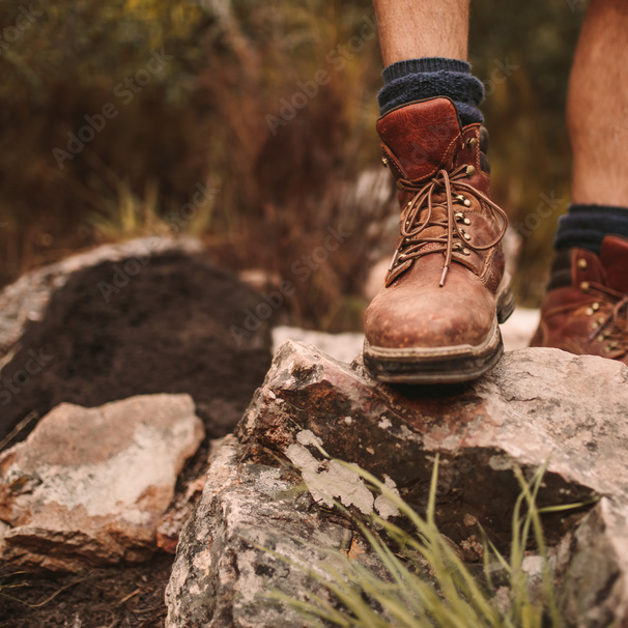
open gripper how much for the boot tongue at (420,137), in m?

0.078 meters.

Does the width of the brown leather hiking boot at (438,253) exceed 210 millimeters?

No.

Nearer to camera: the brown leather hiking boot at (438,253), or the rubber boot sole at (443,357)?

The rubber boot sole.

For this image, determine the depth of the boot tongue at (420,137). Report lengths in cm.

56.9 centimeters.

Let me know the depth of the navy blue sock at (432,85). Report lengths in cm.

56.5 centimeters.

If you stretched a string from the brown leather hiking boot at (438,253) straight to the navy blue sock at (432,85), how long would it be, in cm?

14.2 centimeters.

